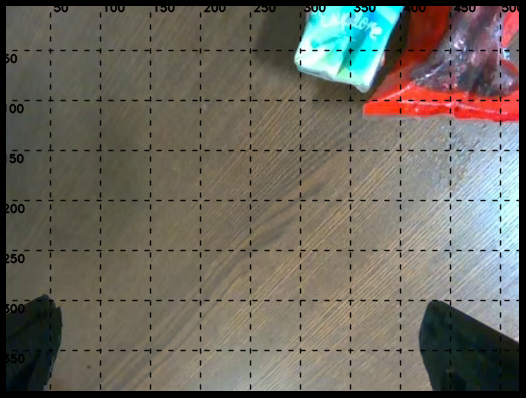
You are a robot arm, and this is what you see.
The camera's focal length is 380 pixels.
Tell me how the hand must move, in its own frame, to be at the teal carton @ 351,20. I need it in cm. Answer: 6.9 cm right, 6.5 cm up and 18.3 cm forward
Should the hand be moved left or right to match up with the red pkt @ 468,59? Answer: right
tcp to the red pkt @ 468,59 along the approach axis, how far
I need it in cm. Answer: 15.9 cm
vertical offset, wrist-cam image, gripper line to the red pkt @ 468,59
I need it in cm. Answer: 4.5 cm up
